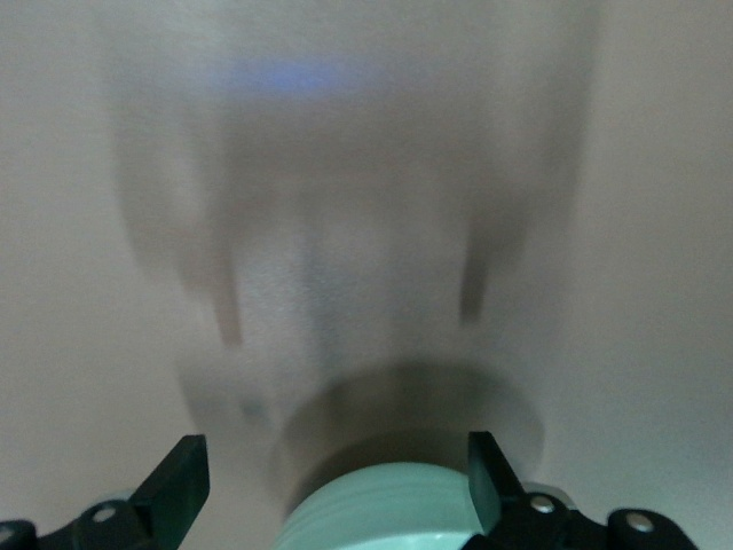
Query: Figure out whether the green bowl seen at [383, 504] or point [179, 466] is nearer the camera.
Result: Point [179, 466]
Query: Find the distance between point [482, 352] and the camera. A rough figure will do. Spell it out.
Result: Nineteen centimetres
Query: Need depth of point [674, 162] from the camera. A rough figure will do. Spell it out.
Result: Sixteen centimetres
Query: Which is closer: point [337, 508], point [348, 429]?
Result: Point [337, 508]
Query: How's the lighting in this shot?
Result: It's fairly dim, with soft shadows and a faint blue glow reflected on the pale surface.
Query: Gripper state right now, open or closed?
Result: Open, fingers apart.
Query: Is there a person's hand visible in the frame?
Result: No, there's no hand in view.
